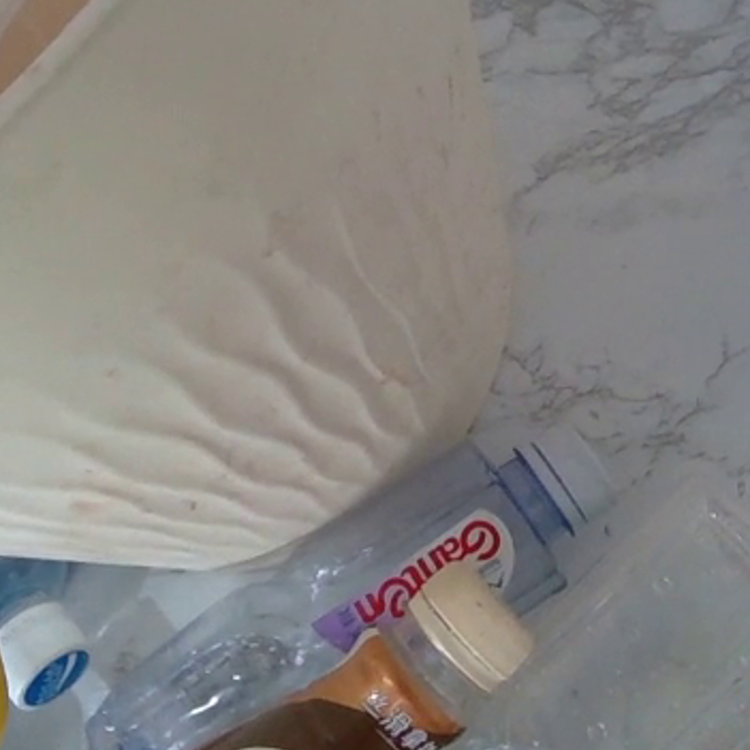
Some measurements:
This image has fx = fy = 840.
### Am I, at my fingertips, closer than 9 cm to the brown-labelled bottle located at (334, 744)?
Nope

